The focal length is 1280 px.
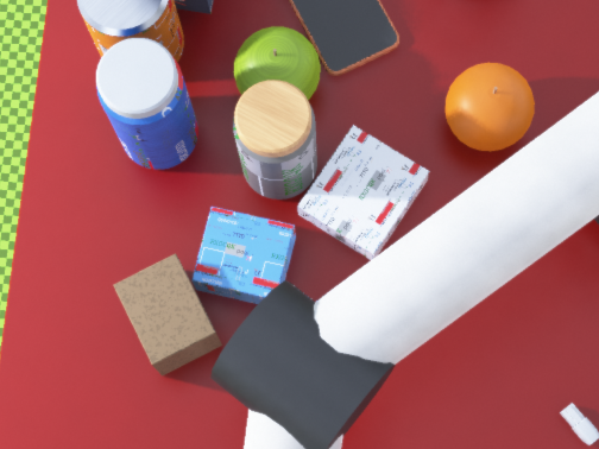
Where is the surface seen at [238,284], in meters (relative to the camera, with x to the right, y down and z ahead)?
(-0.049, 0.048, 1.023)

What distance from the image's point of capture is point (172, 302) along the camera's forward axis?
1.00 m

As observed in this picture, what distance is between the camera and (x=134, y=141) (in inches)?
40.08

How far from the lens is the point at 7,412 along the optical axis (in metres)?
1.04

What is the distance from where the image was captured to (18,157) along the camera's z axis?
2007mm

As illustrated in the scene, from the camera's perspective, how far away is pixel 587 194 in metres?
0.82

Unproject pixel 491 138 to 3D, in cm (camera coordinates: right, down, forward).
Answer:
(15.4, -6.9, 103.8)

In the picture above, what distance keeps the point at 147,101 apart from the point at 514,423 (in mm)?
385

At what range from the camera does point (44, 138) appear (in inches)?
43.34

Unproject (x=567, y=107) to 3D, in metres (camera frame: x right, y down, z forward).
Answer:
(0.226, -0.099, 1.094)

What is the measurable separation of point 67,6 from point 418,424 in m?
0.47

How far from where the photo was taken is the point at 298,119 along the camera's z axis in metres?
0.97

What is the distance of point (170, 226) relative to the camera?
42.42 inches

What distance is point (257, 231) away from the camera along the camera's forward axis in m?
1.03
